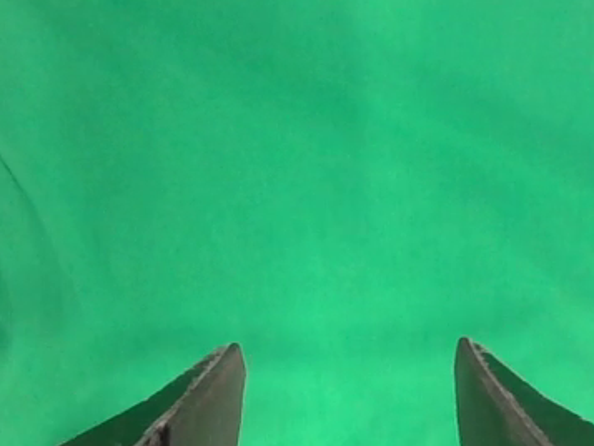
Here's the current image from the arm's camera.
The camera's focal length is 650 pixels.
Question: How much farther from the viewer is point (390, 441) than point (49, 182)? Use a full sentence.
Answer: The extra depth of point (390, 441) over point (49, 182) is 7.7 centimetres.

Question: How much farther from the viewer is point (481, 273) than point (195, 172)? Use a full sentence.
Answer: The extra depth of point (481, 273) over point (195, 172) is 6.1 centimetres.

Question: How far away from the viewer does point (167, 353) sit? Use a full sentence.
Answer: The distance between the lens and point (167, 353) is 26.0 centimetres.

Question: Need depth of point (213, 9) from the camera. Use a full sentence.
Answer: From the viewpoint of this photo, point (213, 9) is 24.4 centimetres away.

